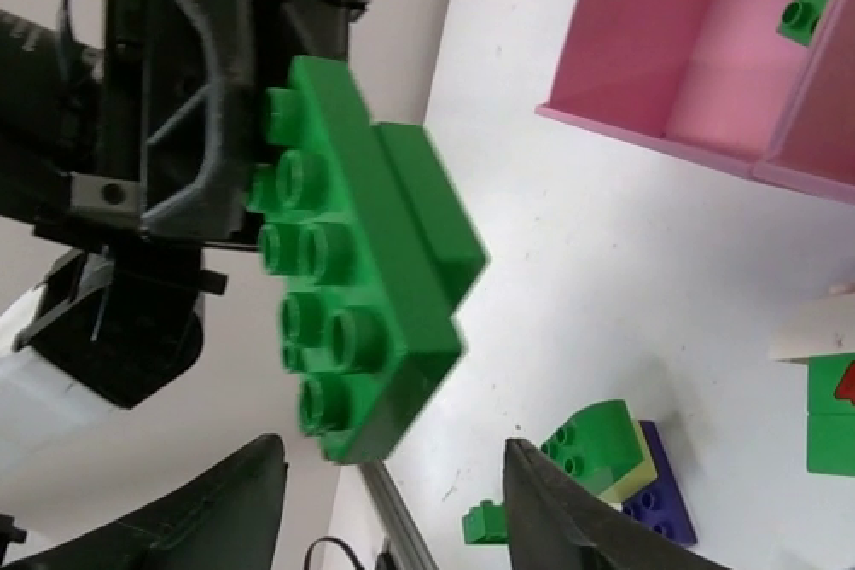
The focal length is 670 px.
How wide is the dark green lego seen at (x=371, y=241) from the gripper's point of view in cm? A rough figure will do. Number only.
3
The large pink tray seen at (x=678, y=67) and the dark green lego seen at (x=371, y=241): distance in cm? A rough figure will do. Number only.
30
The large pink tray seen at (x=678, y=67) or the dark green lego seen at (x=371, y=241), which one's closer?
dark green lego
